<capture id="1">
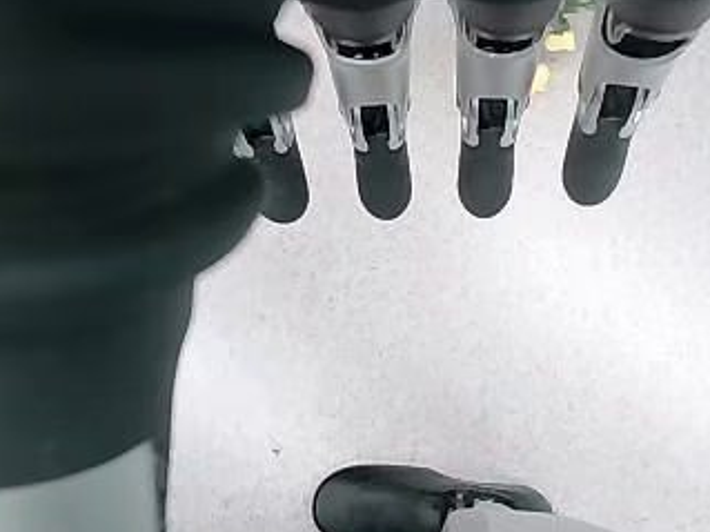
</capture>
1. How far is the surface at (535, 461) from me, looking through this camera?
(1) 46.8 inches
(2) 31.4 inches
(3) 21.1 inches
3
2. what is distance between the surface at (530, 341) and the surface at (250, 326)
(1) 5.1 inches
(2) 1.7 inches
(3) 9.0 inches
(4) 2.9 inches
3
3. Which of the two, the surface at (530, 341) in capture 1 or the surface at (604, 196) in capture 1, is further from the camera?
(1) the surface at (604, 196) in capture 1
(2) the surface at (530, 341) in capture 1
2
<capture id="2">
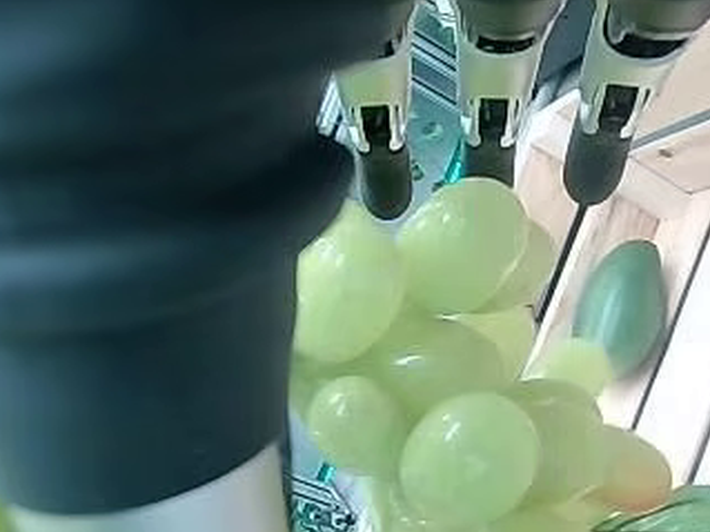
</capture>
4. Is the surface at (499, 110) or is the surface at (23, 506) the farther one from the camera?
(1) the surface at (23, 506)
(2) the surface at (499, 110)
2
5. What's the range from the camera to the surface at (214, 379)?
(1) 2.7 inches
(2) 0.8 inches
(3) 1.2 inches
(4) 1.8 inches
1
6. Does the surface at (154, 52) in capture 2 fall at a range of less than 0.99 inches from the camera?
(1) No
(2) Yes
1
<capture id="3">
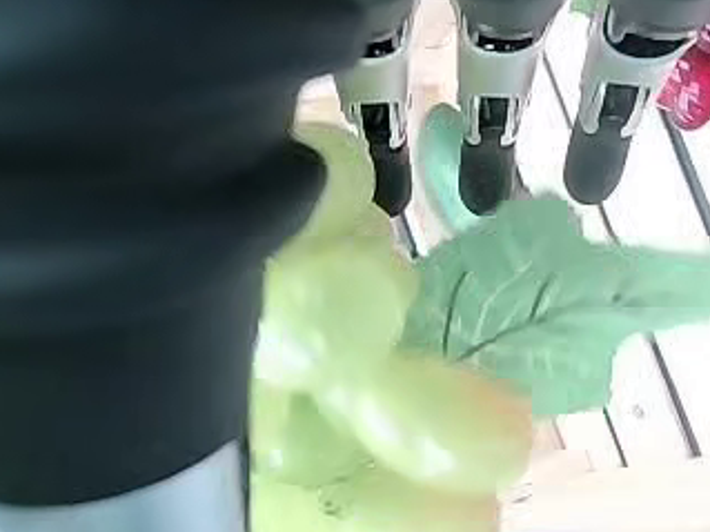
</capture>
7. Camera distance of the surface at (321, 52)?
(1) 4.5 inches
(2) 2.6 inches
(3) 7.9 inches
2
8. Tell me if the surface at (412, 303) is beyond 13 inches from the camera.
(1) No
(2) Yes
1
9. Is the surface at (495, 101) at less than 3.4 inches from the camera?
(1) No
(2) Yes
1
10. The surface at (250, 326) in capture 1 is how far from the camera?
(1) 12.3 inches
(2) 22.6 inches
2
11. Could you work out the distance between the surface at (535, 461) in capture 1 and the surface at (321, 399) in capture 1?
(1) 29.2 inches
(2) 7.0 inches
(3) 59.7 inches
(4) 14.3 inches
2
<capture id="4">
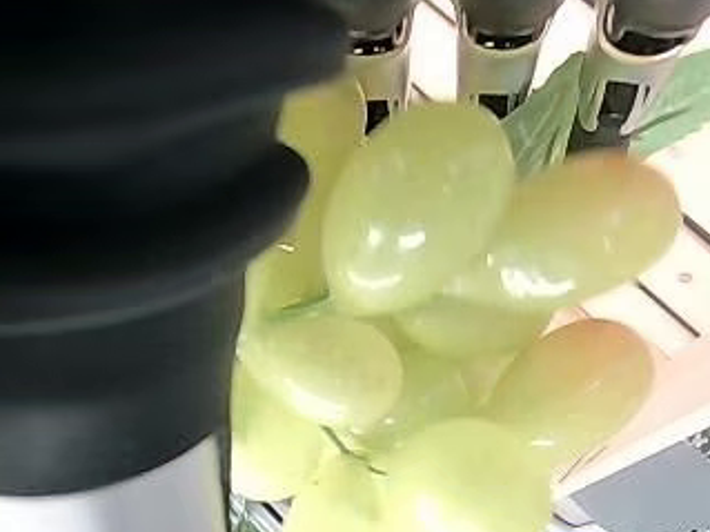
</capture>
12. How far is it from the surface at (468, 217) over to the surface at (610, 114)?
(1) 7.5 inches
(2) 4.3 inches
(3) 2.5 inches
3
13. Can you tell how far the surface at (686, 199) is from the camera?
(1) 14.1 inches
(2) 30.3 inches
1
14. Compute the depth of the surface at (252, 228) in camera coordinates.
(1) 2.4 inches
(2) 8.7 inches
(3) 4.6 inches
1
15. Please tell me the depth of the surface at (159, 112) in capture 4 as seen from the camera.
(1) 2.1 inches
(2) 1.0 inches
1
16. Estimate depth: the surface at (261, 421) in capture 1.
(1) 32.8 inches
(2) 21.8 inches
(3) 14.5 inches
2
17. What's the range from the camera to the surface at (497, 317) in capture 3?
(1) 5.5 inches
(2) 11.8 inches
1
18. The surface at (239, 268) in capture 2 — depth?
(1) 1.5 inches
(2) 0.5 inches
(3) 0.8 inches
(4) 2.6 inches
4
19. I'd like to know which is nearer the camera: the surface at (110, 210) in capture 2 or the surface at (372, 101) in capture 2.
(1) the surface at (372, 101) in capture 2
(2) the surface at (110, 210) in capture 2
2
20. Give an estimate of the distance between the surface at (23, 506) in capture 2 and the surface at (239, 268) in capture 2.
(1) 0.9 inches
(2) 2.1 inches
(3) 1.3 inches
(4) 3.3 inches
3
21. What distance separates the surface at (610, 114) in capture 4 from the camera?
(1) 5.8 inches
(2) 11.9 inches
1
